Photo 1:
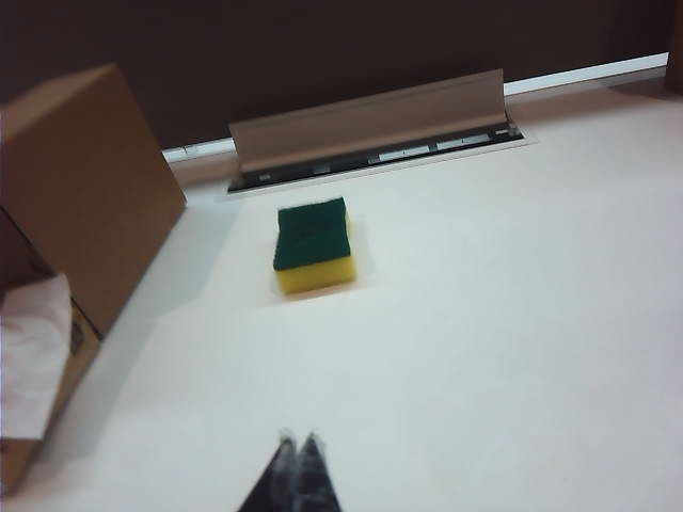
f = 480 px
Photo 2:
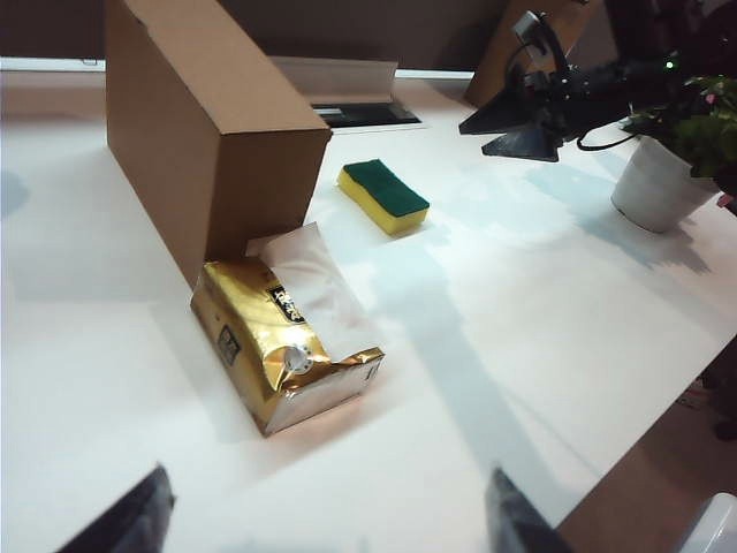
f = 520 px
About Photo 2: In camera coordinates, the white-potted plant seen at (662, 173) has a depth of 847mm.
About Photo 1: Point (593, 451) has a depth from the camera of 268mm.
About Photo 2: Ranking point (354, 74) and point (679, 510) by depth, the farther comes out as point (679, 510).
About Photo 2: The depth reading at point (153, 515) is 88mm.
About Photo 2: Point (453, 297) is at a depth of 592mm.
